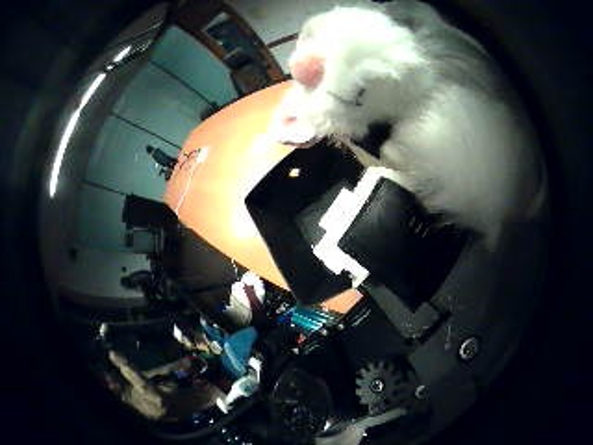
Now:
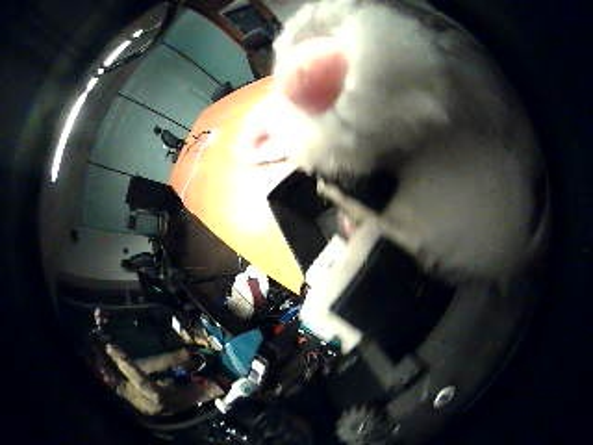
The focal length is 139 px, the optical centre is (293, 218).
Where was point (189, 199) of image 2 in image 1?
[184, 214]
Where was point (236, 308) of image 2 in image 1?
[235, 316]
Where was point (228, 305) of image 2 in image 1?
[227, 312]
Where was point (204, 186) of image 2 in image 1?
[198, 200]
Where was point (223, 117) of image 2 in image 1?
[213, 133]
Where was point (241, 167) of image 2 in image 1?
[230, 181]
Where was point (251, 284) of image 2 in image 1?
[247, 291]
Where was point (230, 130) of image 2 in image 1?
[218, 148]
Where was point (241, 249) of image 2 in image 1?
[233, 253]
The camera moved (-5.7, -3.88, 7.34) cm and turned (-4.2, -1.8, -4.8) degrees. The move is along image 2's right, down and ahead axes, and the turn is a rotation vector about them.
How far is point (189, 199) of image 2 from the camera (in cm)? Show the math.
Same point in image 1: (184, 214)
Lens distortion: too large to triangulate
Depth ≈ 100.3 cm
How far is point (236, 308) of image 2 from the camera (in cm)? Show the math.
Same point in image 1: (235, 316)
Lens distortion: too large to triangulate
Depth ≈ 108.1 cm
